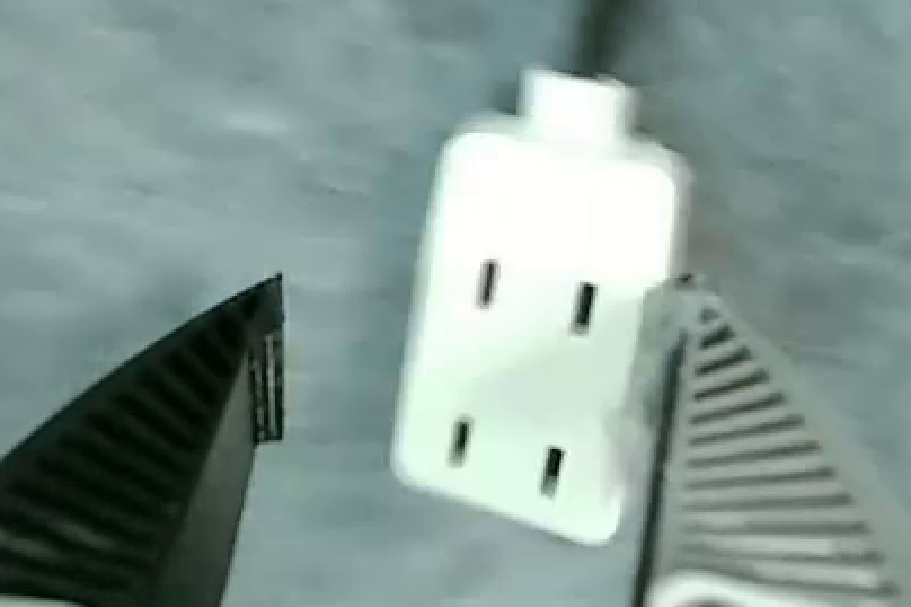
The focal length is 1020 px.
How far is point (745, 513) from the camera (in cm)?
8.7
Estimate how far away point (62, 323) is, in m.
0.16
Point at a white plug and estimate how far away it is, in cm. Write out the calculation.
Location: (558, 210)
Edge pixels: (491, 511), (589, 79)
Size in pixels = sqrt((589 - 491)**2 + (511 - 79)**2) = 443 px
Real size ~ 5.8 cm
Distance = focal length * real size / size in pixels = 1020 * 5.8 / 443 = 13.4 cm
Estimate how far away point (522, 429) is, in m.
0.13
